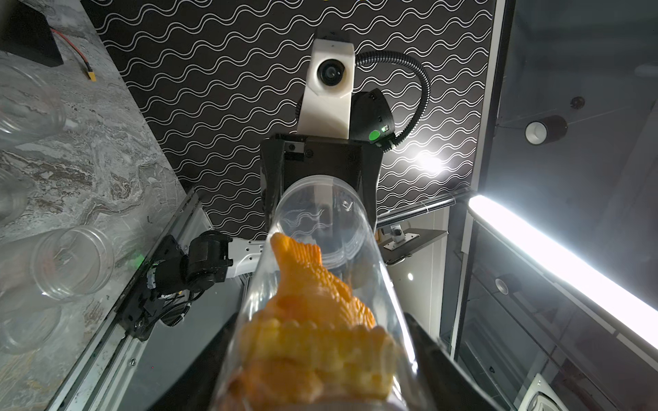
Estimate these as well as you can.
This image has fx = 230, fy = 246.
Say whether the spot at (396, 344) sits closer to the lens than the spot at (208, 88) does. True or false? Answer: true
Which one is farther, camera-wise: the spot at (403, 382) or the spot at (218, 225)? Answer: spot at (218, 225)
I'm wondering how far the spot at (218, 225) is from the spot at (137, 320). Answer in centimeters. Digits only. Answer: 40.0
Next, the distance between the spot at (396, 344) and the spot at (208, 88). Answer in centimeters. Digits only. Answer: 67.6
